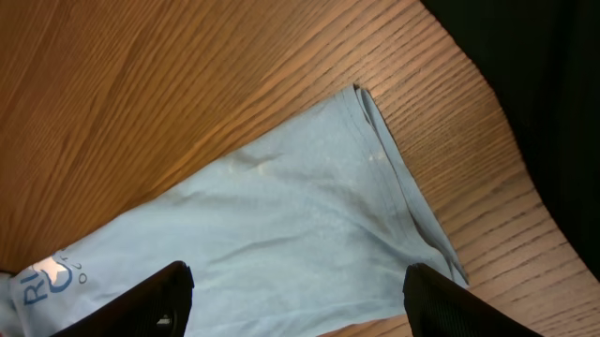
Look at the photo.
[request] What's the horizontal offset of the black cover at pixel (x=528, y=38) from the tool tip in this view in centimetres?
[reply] 13.9 to the right
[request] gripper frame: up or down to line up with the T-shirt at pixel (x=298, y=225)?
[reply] down
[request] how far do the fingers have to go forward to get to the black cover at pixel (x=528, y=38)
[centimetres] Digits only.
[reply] 12.8
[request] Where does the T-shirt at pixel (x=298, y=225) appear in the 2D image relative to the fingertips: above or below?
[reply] above
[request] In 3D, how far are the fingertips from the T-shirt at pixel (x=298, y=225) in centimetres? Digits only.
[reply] 17.0
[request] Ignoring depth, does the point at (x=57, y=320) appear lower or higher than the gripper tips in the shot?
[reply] lower
